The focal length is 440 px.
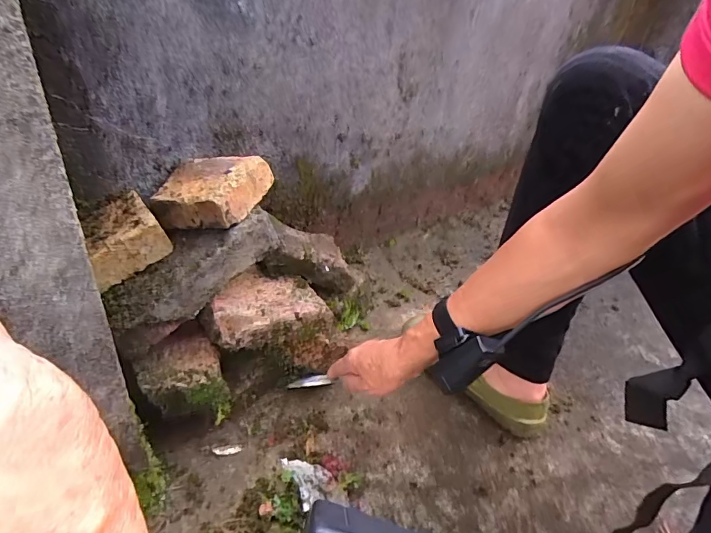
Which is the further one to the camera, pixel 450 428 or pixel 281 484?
pixel 450 428

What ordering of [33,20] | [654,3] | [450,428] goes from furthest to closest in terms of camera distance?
1. [654,3]
2. [450,428]
3. [33,20]

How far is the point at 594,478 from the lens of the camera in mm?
560

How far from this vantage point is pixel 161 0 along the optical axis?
1.577 feet

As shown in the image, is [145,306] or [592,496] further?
[592,496]

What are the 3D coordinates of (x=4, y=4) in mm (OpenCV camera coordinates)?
(-175, -131, 219)

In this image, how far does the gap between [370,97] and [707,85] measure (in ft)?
1.968

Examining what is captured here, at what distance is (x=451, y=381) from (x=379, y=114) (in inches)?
21.77

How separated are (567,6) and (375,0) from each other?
663mm

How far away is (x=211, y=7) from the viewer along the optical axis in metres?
0.518

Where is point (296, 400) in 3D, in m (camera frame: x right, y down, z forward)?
(-0.082, 0.187, 0.611)

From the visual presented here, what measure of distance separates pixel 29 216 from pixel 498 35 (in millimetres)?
958

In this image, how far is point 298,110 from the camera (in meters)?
0.682

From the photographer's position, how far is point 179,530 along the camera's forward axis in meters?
0.461

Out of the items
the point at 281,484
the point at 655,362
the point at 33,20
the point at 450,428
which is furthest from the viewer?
the point at 655,362

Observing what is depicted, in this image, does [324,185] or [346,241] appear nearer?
[324,185]

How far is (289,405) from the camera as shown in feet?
1.984

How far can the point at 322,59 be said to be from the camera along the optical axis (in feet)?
2.164

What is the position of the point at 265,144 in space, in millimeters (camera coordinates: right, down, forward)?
(-136, -185, 667)

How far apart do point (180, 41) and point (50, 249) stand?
0.334 meters

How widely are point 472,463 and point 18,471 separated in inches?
22.12

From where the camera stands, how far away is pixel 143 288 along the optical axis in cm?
48.3

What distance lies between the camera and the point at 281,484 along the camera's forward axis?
511 millimetres
